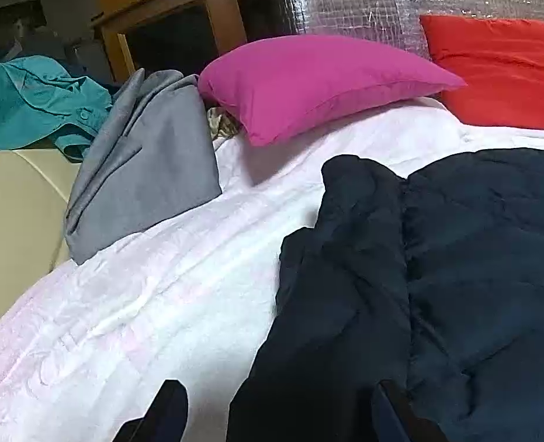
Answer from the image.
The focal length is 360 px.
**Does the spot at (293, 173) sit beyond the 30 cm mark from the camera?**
yes

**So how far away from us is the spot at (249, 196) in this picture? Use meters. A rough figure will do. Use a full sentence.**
The spot at (249, 196) has a depth from the camera of 0.53 m.

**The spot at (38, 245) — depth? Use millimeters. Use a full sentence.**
In camera coordinates, the spot at (38, 245) has a depth of 470 mm.

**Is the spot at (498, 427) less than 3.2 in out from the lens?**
no

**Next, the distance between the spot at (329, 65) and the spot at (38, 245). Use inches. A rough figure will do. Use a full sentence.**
The distance of the spot at (329, 65) from the spot at (38, 245) is about 20 in.

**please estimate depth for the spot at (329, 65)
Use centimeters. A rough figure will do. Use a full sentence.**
Relative to the camera, the spot at (329, 65) sits at a depth of 51 cm.

